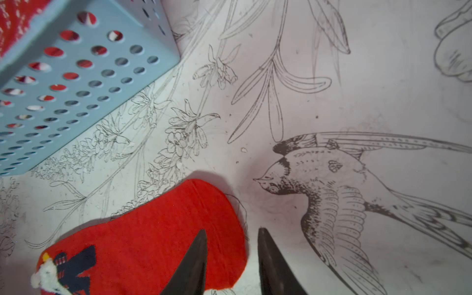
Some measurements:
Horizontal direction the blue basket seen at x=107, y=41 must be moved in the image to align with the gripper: right.
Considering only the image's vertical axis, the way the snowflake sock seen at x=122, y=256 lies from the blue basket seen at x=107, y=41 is down.
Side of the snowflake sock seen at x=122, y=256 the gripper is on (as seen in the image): right
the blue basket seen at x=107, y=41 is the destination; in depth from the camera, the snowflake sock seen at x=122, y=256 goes closer
